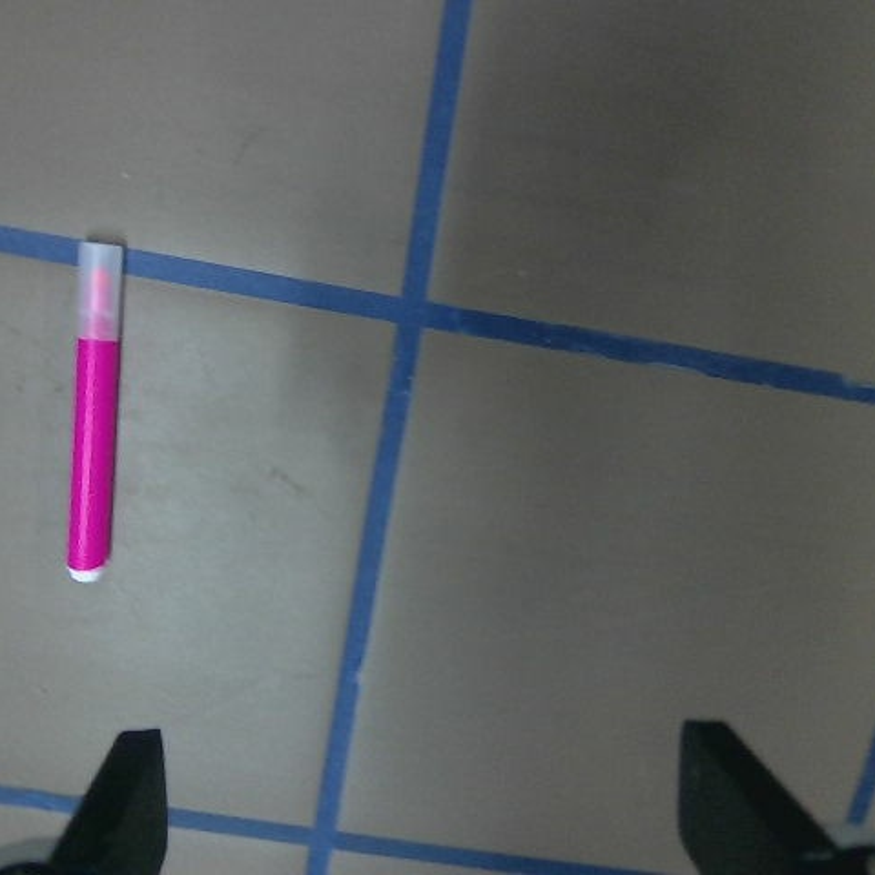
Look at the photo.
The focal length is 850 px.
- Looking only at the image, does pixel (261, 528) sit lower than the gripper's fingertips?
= no
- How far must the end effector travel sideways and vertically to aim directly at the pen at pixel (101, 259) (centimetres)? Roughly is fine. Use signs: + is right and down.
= (-11, -11)
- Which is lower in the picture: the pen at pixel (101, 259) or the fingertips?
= the fingertips
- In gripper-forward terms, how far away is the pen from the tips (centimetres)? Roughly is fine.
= 17
